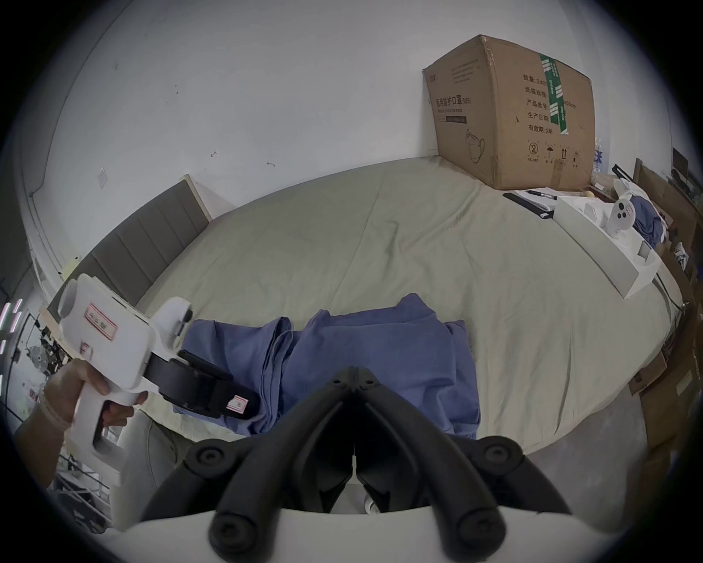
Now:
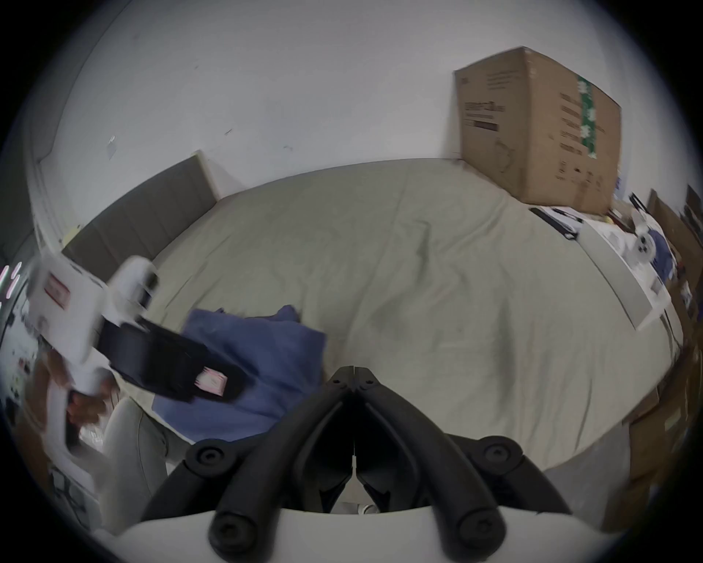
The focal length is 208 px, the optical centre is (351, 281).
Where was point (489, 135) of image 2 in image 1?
[460, 128]
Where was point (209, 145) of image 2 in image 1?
[196, 168]
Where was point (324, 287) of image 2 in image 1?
[301, 291]
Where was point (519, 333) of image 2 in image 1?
[483, 315]
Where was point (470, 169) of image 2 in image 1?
[445, 164]
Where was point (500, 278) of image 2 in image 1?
[466, 265]
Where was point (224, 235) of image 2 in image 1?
[217, 254]
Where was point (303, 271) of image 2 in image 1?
[284, 279]
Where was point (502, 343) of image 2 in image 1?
[465, 326]
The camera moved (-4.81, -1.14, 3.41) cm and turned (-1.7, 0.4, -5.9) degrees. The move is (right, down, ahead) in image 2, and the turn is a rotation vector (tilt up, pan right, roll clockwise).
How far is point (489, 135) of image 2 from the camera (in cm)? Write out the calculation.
Same point in image 1: (460, 128)
Lens distortion: too large to triangulate
Estimated depth ≈ 54.7 cm
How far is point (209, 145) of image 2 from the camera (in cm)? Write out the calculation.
Same point in image 1: (196, 168)
Lens distortion: too large to triangulate
Estimated depth ≈ 90.9 cm
